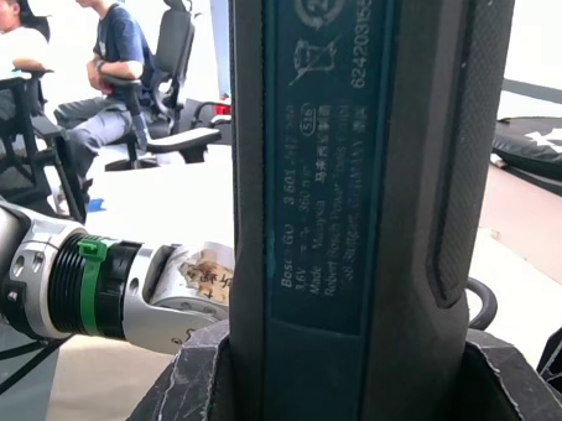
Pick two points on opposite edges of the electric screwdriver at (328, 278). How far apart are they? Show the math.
Physical size ≈ 3.2 cm
Opposite edges: (235, 278), (466, 279)
Apparent size = √((466 − 235)² + (279 − 278)²) = 231 px
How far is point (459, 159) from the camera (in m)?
0.06
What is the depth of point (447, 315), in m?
0.07
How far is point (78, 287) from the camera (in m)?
0.25
